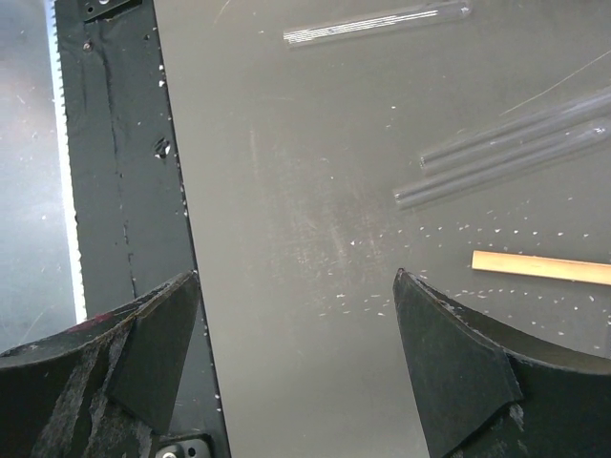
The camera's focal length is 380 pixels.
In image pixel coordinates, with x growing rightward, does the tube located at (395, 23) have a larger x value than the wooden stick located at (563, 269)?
no
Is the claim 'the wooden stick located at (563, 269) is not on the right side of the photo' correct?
no
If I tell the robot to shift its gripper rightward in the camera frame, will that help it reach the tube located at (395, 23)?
yes
